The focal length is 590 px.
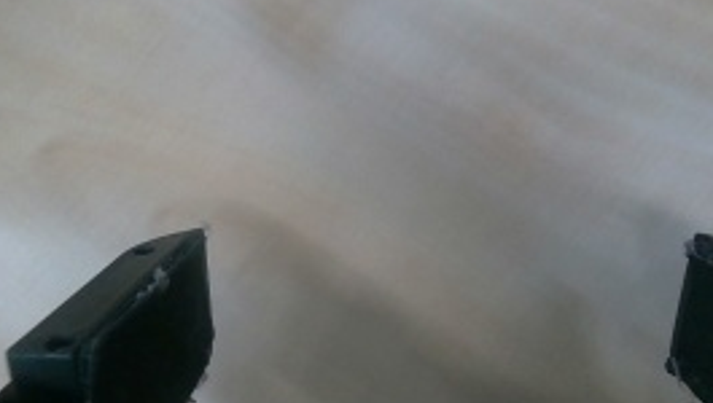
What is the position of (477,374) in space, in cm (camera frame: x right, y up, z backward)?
(2.5, -3.5, -11.6)

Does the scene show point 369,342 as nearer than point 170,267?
No

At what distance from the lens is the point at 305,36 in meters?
0.133

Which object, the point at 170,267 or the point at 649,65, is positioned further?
the point at 649,65

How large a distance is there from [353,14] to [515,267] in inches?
2.60

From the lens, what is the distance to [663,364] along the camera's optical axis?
0.373 feet

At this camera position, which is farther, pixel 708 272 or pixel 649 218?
pixel 649 218

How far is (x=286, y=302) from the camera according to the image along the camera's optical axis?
121 millimetres

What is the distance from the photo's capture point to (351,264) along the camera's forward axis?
0.122 metres

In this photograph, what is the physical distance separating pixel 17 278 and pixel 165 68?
0.180ft

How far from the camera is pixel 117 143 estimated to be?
0.427 ft

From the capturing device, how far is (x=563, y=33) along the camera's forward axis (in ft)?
0.424

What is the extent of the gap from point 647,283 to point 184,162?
101 millimetres

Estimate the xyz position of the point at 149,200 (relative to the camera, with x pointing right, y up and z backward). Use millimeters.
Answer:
(-44, 0, -127)

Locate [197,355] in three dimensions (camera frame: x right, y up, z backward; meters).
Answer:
(-0.026, -0.026, -0.096)

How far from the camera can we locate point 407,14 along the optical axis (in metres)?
0.132

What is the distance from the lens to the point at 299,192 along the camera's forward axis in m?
0.126

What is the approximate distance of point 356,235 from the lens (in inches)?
4.84

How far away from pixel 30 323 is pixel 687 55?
0.498 feet

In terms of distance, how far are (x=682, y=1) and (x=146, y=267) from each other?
124 millimetres

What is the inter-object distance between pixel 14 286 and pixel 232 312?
4.7 centimetres
